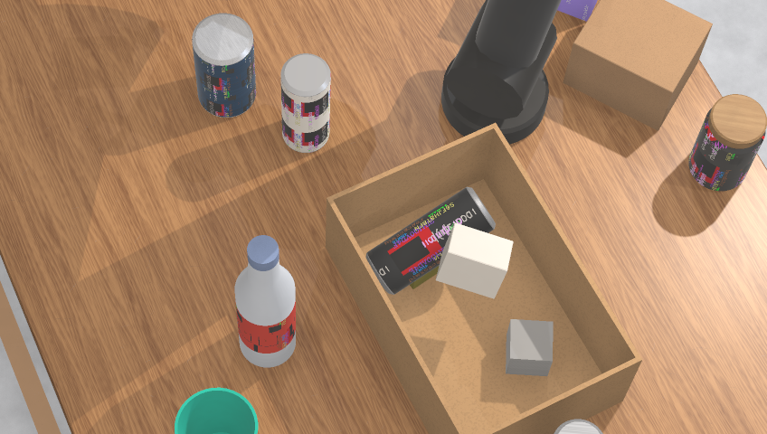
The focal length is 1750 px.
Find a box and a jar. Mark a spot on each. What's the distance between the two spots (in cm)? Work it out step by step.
Box: at (474, 260), depth ≈ 175.4 cm
Jar: at (728, 142), depth ≈ 186.2 cm
Gap in the image plane ≈ 30.2 cm
Depth gap = 186.2 − 175.4 = 10.8 cm
Straight-line distance = √(gap in the image plane² + depth gap²) = √(30.2² + 10.8²) = 32.1 cm
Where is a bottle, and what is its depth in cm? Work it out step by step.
Location: (265, 306)
Edges: (236, 303), (295, 298)
Size in pixels = √((295 − 236)² + (303 − 298)²) = 59 px
Physical size ≈ 5.8 cm
Depth = focal length × physical size ÷ size in pixels = 1750 × 5.8 ÷ 59 = 172.0 cm
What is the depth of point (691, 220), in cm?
194.3
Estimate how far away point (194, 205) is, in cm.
192.6
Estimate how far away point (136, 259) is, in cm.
189.5
